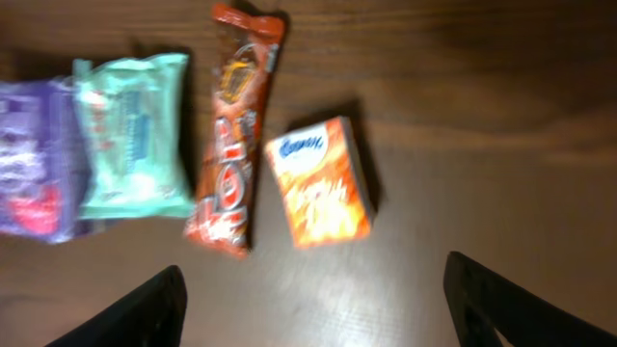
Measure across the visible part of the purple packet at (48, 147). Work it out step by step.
Physical size ~ 12.0 cm
Opposite edges: (48, 81), (48, 242)
Size in the image = 242 - 81 = 161 px
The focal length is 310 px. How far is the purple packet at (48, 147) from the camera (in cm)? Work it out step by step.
Distance from the camera = focal length * physical size / size in the image = 310 * 12.0 / 161 = 23.1 cm
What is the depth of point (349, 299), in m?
0.229
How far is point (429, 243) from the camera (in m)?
0.207
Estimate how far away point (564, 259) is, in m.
0.185
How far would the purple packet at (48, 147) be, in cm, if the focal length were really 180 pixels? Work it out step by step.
Distance from the camera = focal length * physical size / size in the image = 180 * 12.0 / 161 = 13.4 cm
